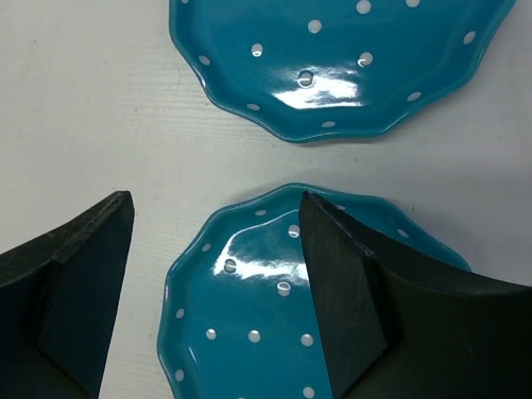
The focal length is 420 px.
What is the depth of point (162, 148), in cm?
29.5
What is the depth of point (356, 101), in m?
0.246
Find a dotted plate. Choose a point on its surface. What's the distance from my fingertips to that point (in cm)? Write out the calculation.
Where the fingertips would meet: pixel (214, 201), depth ≈ 14.9 cm
Dotted plate: pixel (331, 11), depth ≈ 25.0 cm
Forward = object depth - fingertip depth = 25.0 - 14.9 = 10.1 cm
Right of the fingertips ≈ 7.1 cm
Down from the fingertips ≈ -10.0 cm
Distance = sqrt(forward^2 + right^2 + down^2) = sqrt(10.1^2 + 7.1^2 + (-10.0)^2) = 15.9 cm
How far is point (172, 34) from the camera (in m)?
0.266
